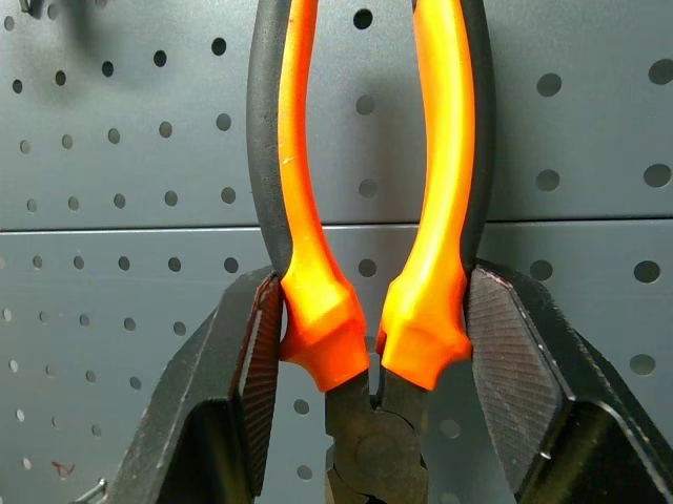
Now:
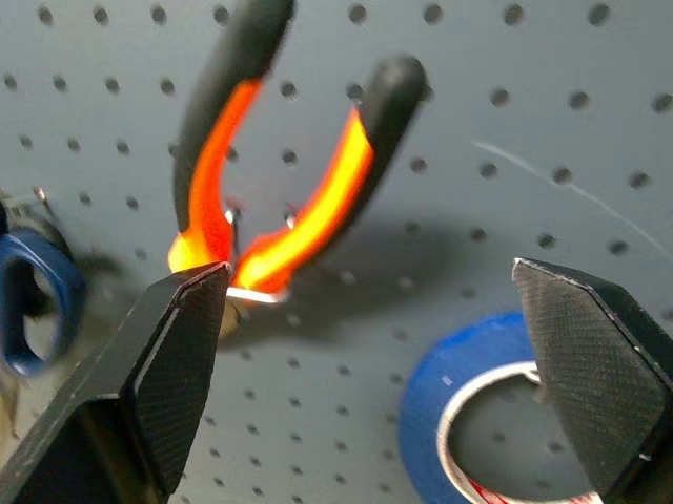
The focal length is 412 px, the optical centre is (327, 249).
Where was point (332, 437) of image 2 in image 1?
out of view
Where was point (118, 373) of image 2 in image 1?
on the gripper
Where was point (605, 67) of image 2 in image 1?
out of view
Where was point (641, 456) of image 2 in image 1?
on the gripper
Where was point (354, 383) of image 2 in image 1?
out of view
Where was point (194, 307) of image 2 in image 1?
on the gripper
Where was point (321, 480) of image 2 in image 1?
out of view
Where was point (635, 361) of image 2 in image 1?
on the gripper
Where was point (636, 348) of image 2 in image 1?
on the gripper
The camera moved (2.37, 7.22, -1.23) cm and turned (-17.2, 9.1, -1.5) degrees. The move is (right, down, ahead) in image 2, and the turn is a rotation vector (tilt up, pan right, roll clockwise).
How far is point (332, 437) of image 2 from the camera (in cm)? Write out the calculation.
Same point in image 1: out of view, so can't triangulate
Depth: about 23.0 cm
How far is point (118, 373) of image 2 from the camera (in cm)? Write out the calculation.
Same point in image 1: it moves with the camera, so can't triangulate
Depth: about 6.0 cm
